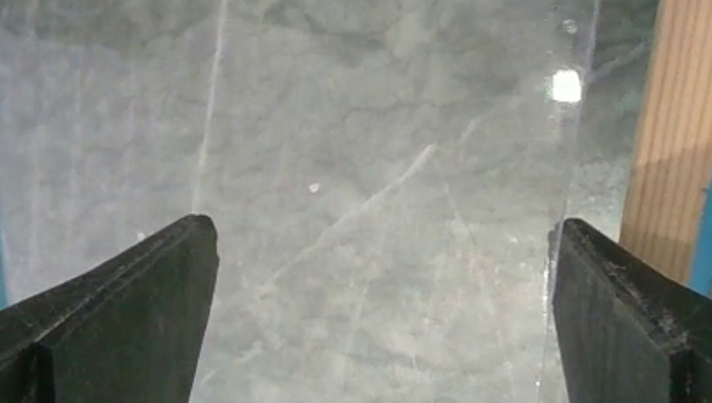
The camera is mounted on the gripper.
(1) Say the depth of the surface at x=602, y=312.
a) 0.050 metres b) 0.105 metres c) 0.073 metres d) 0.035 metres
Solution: b
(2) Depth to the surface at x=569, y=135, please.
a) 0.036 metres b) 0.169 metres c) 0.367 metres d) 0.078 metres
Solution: b
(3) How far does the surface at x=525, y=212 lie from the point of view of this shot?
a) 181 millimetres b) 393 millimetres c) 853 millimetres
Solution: a
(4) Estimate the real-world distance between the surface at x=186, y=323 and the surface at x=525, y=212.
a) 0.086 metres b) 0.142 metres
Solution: a
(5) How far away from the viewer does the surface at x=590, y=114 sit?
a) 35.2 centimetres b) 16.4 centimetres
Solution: b
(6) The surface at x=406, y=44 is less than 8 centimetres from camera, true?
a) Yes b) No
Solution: b
